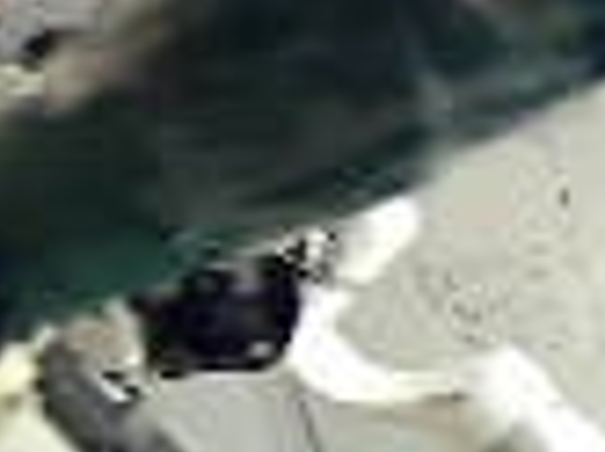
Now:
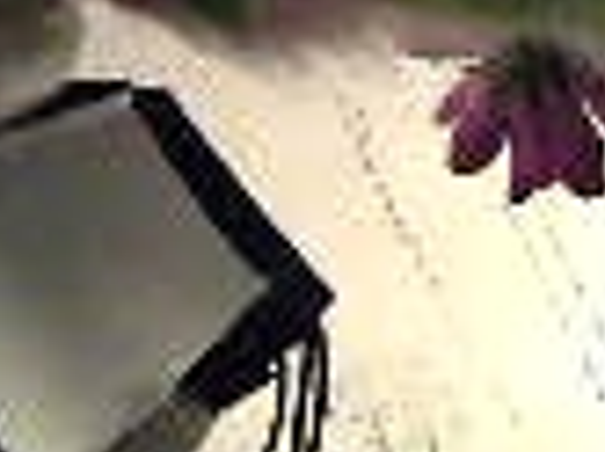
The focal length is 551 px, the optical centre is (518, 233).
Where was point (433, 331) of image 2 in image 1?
[550, 239]
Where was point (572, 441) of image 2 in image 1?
out of view
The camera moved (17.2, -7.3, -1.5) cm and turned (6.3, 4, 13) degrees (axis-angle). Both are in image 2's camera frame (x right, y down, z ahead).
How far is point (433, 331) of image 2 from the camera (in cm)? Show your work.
Same point in image 1: (550, 239)
Lens distortion: small
With the camera's turn undone = (550, 239) rotated by (-6.3, -4, -13) degrees = (519, 296)
Shift in x = 519 − 433 = 86 px
Pixels from centre = 519 − 518 = 1 px
Depth = (focal length × move right − pixels from centre × move ahead) / shift = (551 × 17.2 − 1 × (-1.5)) / 86 = (9477.2 − (-1.5)) / 86 = 9478.7 / 86 = 110.2 cm
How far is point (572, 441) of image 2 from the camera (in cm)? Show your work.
Same point in image 1: out of view, so can't triangulate
Estimated depth ≈ 111.5 cm
